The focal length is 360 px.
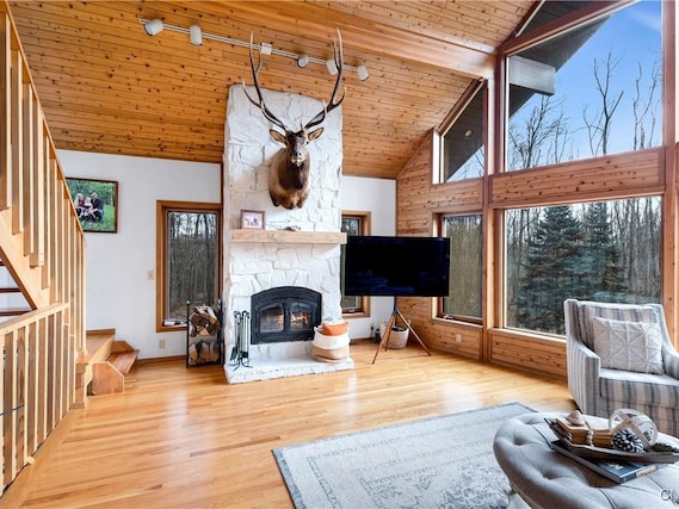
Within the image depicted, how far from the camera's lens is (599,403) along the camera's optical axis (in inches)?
112

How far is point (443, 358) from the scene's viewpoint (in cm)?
486

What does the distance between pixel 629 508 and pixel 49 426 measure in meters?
3.37

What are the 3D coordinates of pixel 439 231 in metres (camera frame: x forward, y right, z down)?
(5.51, 1.51, -0.35)

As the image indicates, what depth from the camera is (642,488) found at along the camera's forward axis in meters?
1.42

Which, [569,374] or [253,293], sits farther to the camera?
[253,293]

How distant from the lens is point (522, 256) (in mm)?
4602

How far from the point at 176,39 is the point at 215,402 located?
3.54 metres

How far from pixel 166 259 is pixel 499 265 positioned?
4369mm

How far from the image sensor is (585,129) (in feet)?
13.3

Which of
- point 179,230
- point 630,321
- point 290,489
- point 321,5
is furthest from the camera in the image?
point 179,230

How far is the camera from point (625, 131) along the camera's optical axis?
3753mm

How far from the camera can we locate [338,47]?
4014 millimetres

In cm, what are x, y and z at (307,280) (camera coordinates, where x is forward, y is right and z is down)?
(444, -41, 33)

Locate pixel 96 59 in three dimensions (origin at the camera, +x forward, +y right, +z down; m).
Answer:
(3.48, -2.43, -1.95)

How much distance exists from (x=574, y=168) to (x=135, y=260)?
5223 mm

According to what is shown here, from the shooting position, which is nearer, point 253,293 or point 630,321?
point 630,321

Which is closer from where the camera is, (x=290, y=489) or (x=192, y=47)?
(x=290, y=489)

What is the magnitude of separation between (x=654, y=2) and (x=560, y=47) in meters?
0.88

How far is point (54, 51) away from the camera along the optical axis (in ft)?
11.0

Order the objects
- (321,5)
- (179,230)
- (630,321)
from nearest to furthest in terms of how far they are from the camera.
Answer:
(630,321) < (321,5) < (179,230)

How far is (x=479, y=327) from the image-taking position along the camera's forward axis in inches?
191

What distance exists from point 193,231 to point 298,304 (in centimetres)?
179
